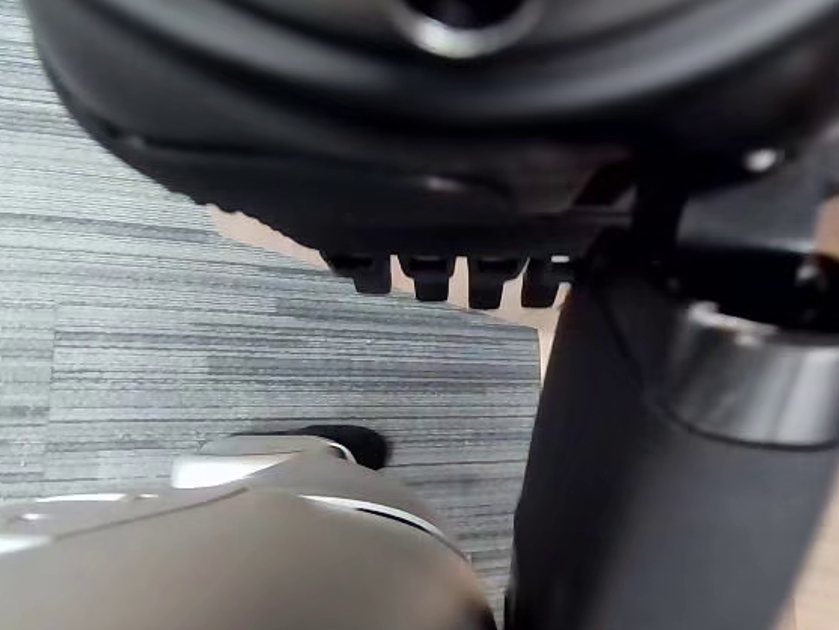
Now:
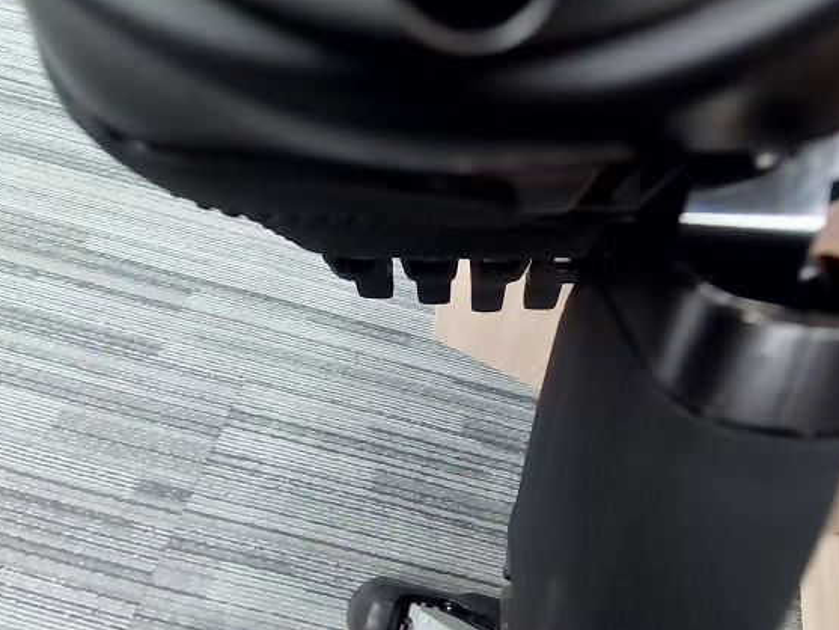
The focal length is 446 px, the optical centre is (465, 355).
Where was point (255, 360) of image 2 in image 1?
[59, 283]
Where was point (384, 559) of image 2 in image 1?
[235, 420]
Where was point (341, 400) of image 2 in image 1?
[158, 303]
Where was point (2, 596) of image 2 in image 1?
out of view
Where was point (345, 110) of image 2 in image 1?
on the gripper
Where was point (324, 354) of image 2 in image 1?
[128, 265]
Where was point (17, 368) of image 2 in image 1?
out of view
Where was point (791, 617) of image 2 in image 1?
hidden
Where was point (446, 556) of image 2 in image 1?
[286, 406]
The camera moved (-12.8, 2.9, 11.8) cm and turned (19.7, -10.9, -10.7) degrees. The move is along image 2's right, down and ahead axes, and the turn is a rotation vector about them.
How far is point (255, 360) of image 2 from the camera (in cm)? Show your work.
Match in image 1: (59, 283)
Lens distortion: small
With the camera's turn undone = (59, 283) rotated by (-19.7, 10.9, 10.7) degrees = (202, 380)
Shift in x = 202 − 255 = -53 px
Pixels from centre = 202 − 465 = -263 px
Depth = (focal length × move right − pixels from centre × move ahead) ÷ shift = (446 × (-12.8) − (-263) × 11.8) ÷ (-53) = (-5708.8 − (-3103.4)) ÷ (-53) = -2605.4 ÷ (-53) = 49.2 cm
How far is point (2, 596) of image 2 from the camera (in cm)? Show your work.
Match in image 1: out of view, so can't triangulate
Depth by eye ≈ 37.5 cm
